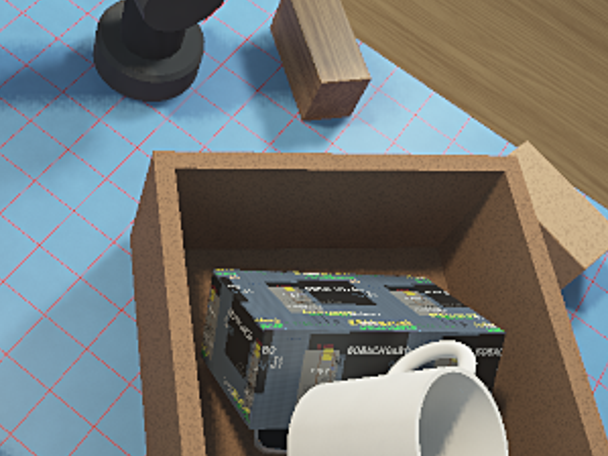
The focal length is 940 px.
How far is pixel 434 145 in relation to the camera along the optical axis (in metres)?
0.827

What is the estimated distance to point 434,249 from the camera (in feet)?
2.530

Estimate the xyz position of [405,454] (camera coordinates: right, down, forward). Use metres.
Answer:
(0.049, 0.111, 0.477)

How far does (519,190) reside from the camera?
67.0cm

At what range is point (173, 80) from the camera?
744 millimetres

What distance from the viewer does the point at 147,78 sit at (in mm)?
735

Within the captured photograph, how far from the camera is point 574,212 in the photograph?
0.757 meters

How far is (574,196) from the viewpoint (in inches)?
30.13

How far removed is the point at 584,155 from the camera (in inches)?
85.02

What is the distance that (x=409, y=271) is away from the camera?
29.70 inches
